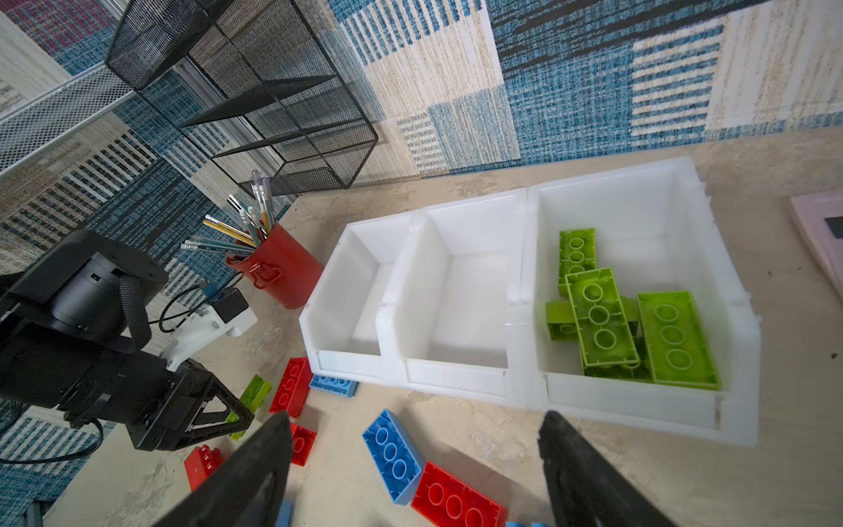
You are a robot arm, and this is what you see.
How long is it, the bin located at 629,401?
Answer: 7.2 in.
